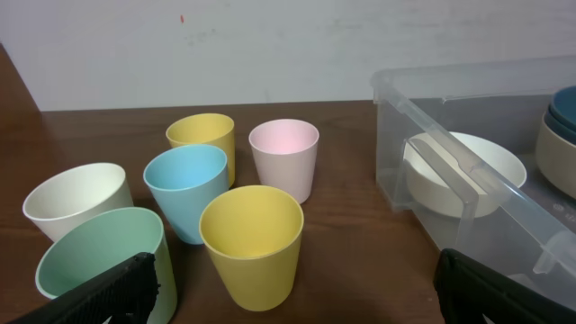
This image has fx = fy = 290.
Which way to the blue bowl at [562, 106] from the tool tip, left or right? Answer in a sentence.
Aligning the TCP with the blue bowl at [562, 106] requires a shift to the right.
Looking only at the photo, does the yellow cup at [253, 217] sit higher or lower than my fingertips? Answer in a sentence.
The yellow cup at [253, 217] is higher in the photo.
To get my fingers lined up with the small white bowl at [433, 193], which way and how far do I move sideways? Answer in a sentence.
The horizontal offset in the image from the tool tip to the small white bowl at [433, 193] is 13.0 cm right.
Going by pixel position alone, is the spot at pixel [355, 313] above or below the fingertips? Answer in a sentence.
The spot at pixel [355, 313] appears below the fingertips in the frame.
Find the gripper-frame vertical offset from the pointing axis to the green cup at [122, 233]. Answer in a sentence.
In the tool frame, the vertical correction needed to align with the green cup at [122, 233] is 8.1 cm down.
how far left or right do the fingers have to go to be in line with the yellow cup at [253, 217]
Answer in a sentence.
Taken left-right from the claw, the yellow cup at [253, 217] is located 3.1 cm left.
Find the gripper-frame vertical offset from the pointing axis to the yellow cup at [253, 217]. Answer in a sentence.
The TCP, moving up or down in gripper coordinates to center on the yellow cup at [253, 217], needs to go 8.1 cm down.
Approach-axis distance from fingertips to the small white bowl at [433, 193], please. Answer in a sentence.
The forward distance from the fingertips along the approach axis to the small white bowl at [433, 193] is 15.3 cm.
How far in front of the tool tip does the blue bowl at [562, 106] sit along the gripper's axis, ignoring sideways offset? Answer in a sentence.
In the pointing direction, the distance still to close between the jaws and the blue bowl at [562, 106] is 23.0 cm.
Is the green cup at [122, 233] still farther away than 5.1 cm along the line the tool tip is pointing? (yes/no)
Yes.
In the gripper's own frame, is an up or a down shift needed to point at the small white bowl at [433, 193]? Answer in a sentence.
To aim directly at the small white bowl at [433, 193], the end effector must shift, in its own frame, down.
